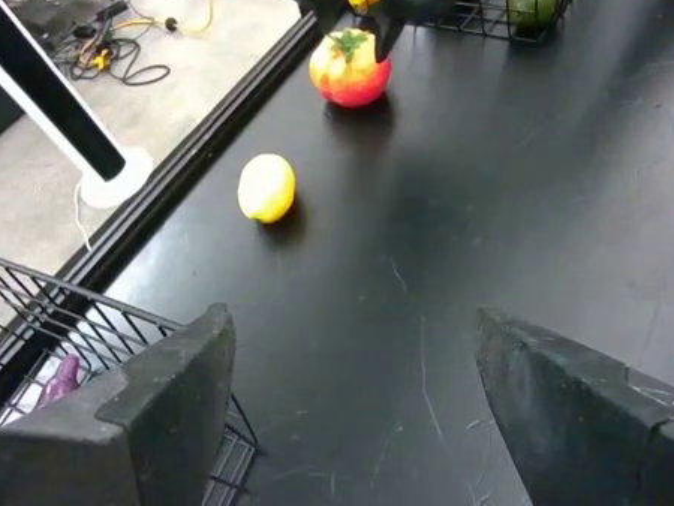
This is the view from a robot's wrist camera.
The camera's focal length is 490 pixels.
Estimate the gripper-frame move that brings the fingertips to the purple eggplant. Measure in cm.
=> Left by 21.0cm, down by 18.0cm and forward by 22.8cm.
